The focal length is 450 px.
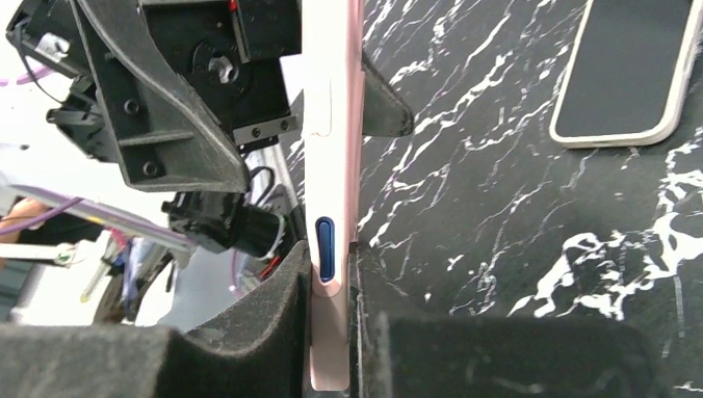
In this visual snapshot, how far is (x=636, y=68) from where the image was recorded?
0.28 meters

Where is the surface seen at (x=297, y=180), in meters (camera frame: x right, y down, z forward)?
(-0.075, -0.026, 0.631)

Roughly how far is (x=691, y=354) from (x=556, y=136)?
151 millimetres

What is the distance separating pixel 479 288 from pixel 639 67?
0.18 metres

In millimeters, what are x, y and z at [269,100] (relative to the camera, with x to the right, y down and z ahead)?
(-49, -59, 269)

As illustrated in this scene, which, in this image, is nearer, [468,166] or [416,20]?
[468,166]

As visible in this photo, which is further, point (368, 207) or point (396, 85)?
point (396, 85)

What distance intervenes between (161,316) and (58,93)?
0.62 meters

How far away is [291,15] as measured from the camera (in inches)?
10.25

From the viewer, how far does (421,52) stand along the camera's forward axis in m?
0.51

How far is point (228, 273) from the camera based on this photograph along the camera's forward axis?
690 mm

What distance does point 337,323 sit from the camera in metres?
0.13

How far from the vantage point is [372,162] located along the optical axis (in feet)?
1.63

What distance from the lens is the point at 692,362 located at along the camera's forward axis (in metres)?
0.21

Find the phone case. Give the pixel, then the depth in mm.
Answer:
[340, 150], 115 mm

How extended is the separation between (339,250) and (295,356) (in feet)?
0.12

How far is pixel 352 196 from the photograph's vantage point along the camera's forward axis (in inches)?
4.87

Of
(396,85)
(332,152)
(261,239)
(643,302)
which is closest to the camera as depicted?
(332,152)
